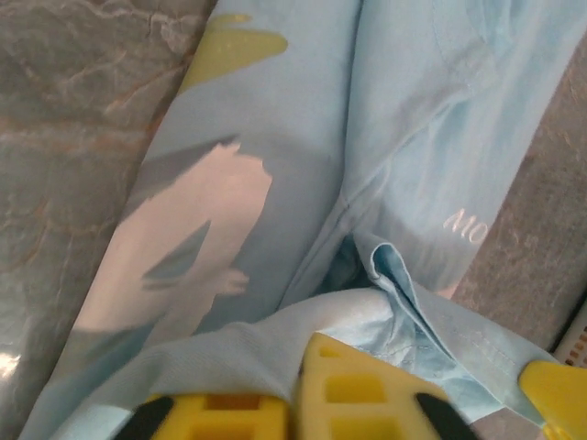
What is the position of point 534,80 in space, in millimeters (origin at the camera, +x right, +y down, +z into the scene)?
(141, -81, 205)

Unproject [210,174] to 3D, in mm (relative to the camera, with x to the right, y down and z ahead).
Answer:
(-28, -16, 128)

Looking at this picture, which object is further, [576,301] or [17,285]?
[576,301]

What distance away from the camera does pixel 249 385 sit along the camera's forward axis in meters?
0.063

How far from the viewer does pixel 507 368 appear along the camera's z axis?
16.6cm

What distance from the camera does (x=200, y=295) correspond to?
0.142 m

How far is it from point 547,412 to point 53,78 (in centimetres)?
22.5

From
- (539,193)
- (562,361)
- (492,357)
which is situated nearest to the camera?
(492,357)

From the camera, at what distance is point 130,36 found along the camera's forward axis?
111 millimetres

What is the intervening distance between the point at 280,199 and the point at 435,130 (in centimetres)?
8.8

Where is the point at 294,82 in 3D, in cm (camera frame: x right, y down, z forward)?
(0.2, -5.3, 13.6)

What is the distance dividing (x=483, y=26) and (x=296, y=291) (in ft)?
0.487

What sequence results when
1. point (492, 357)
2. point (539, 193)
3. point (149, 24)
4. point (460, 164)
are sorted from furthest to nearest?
point (539, 193)
point (460, 164)
point (492, 357)
point (149, 24)

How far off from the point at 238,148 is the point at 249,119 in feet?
0.036

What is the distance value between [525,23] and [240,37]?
0.523 feet

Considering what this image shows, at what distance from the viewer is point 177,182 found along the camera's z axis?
4.82 inches

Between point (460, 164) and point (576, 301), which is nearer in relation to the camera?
point (460, 164)

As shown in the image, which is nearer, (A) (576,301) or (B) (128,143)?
(B) (128,143)

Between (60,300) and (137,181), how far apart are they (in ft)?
0.161

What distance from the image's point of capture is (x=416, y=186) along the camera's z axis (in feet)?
0.591

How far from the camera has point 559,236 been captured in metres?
0.335

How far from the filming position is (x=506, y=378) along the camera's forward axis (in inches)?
6.50

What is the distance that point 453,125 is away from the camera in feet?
0.598
